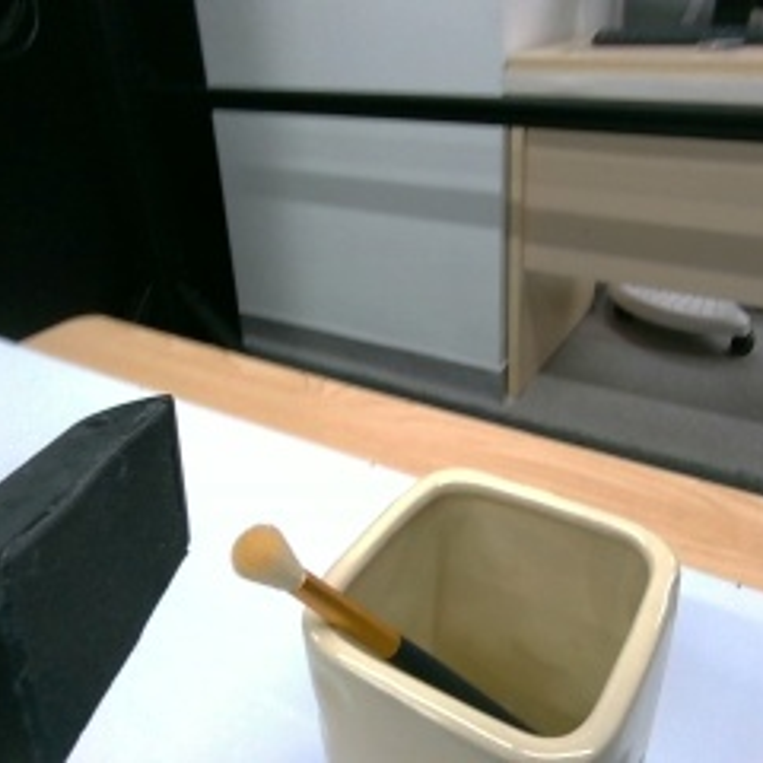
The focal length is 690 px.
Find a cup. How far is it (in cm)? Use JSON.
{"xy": [503, 669], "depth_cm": 23.9}
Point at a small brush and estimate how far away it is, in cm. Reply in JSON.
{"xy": [344, 611], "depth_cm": 16.5}
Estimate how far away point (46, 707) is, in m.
0.064
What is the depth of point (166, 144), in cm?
146.4
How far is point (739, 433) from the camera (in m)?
1.441
